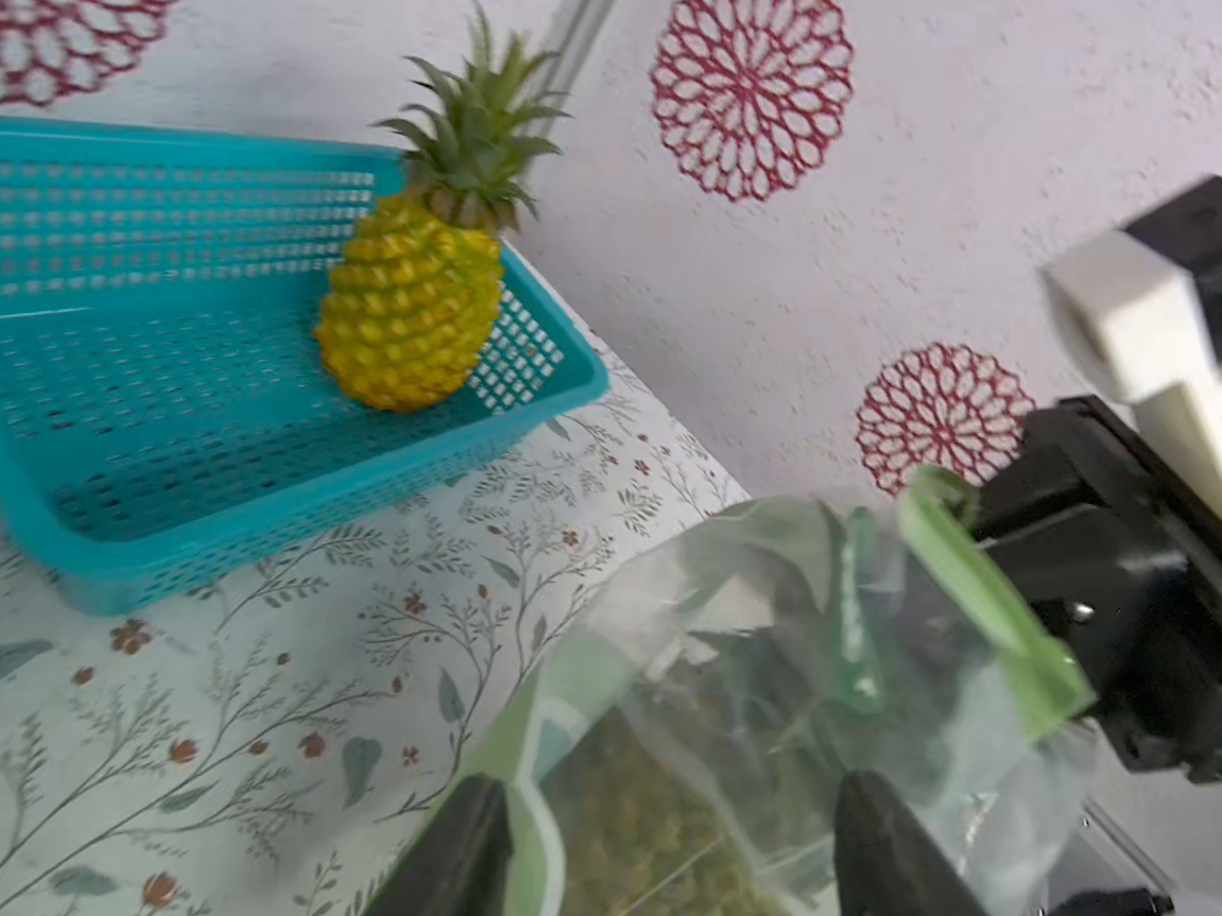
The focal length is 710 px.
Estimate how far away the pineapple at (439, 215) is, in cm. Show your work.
Physical span ≈ 23.4 cm
Endpoints: (370, 404), (497, 59)
Span in pixels = sqrt((497 - 370)^2 + (404 - 59)^2) = 368 px
Depth = focal length * physical span / span in pixels = 710 * 23.4 / 368 = 45.1 cm
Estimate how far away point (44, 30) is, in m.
0.390
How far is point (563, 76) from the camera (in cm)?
73.9
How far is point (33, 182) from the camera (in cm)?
38.9
